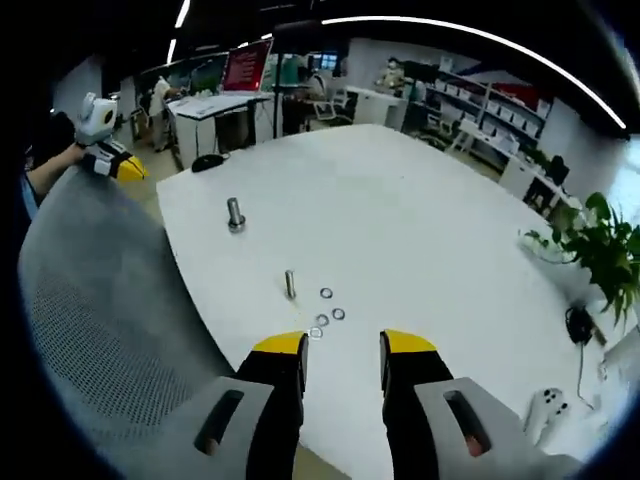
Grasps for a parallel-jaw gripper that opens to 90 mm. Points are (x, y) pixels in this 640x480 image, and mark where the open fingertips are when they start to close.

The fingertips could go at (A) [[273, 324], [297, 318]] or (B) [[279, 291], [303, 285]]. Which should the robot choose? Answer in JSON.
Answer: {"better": "B", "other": "misses"}

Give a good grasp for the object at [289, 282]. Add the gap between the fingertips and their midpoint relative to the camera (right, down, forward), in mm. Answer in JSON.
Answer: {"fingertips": [[280, 289], [301, 285]], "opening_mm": 32, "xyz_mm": [-61, 68, 292]}

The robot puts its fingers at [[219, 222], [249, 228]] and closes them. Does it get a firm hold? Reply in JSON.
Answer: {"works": false, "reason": "misses"}

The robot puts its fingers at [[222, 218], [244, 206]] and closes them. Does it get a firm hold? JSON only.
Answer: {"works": true}

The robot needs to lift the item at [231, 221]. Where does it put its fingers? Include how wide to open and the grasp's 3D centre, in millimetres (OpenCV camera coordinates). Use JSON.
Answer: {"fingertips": [[224, 221], [243, 205]], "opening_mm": 55, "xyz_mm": [-186, -50, 361]}

